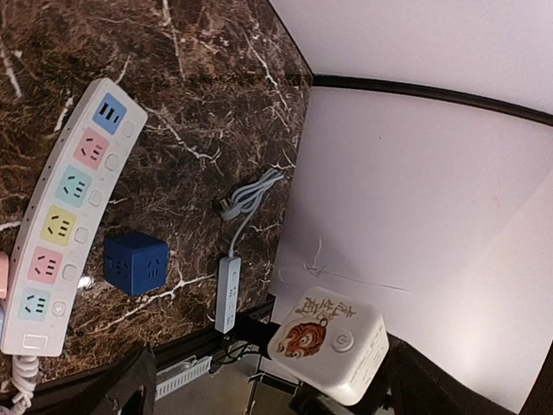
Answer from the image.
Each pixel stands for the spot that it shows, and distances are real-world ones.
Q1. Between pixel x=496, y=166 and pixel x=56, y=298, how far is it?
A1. 40 inches

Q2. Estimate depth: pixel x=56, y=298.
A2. 10 inches

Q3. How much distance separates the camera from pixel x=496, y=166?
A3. 27 inches

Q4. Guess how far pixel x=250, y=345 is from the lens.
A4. 30 inches

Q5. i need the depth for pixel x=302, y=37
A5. 28 inches

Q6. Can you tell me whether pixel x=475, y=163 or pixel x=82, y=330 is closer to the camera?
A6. pixel x=82, y=330

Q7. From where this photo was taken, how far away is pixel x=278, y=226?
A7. 33 inches

